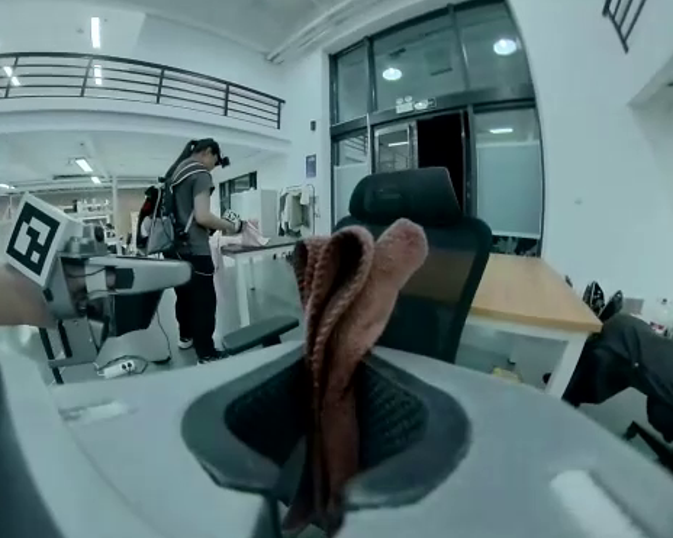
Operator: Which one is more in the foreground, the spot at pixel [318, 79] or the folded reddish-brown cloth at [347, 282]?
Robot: folded reddish-brown cloth at [347, 282]
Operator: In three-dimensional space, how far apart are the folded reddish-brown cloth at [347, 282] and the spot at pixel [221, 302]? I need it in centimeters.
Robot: 264
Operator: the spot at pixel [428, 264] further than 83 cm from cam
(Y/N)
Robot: N
